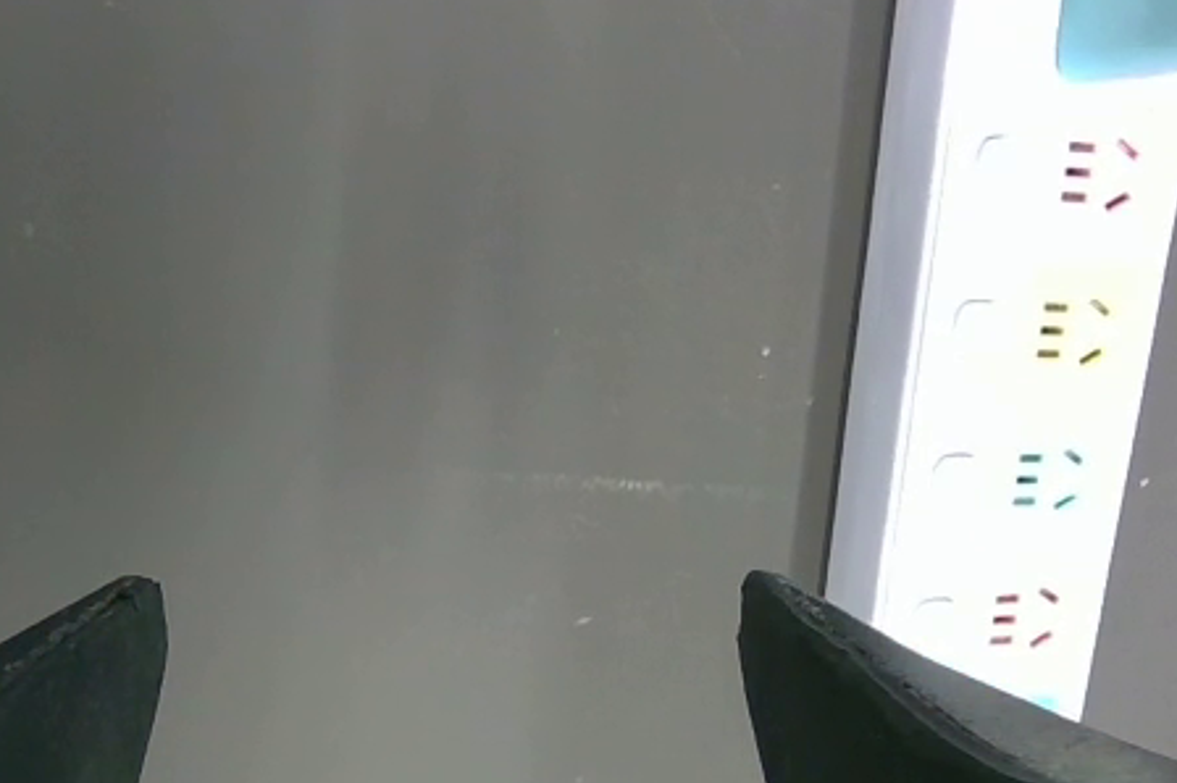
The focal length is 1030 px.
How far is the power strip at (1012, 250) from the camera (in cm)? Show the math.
Actual size ≈ 8.1 cm
Edge pixels: (872, 224), (1161, 278)
Size in the image = √((1161 - 872)² + (278 - 224)²) = 294 px
Depth = focal length · actual size / size in the image = 1030 · 8.1 / 294 = 28.4 cm
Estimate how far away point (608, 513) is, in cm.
29.1
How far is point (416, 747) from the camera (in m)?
0.294
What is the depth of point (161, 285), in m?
0.251
